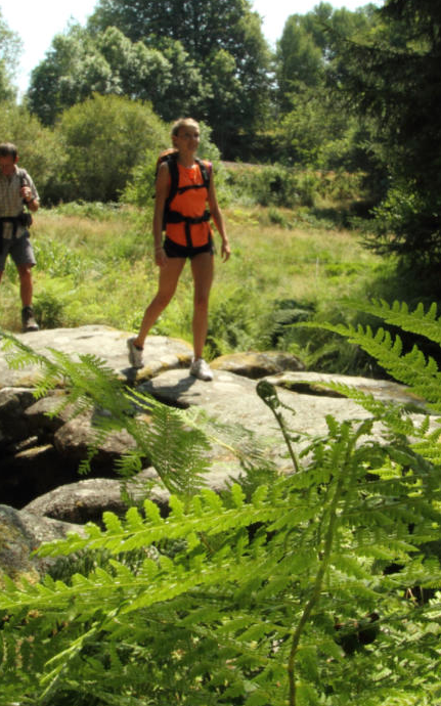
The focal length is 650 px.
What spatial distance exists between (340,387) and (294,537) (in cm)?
21

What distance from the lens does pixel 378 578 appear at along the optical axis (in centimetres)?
48

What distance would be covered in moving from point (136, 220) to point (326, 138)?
91.3 feet

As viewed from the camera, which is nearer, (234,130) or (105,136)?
(105,136)

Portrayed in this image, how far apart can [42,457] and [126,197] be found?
14213mm

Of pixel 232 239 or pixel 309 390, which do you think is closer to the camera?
pixel 309 390

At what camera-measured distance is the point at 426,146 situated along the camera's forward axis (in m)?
8.36

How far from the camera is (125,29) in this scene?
56.5m

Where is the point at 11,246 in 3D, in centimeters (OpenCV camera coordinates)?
(-210, -109, 661)

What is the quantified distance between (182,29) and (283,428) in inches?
2462

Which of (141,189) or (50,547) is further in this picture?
(141,189)

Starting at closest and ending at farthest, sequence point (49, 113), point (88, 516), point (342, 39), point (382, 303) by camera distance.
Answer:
point (382, 303), point (88, 516), point (342, 39), point (49, 113)

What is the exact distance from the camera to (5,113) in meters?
28.0

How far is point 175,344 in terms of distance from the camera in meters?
6.27

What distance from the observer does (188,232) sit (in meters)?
5.04

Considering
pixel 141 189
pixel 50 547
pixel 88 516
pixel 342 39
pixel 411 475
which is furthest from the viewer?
pixel 141 189

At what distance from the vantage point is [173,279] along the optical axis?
5063 millimetres

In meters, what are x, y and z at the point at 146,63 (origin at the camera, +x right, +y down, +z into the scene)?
(-5.00, -19.63, 43.21)

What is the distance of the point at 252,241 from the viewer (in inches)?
663

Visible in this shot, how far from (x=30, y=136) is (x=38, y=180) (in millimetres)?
2362

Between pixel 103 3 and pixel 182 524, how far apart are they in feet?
220

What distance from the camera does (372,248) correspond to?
31.4 ft

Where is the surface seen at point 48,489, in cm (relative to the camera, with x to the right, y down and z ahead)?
(-120, 95, 470)
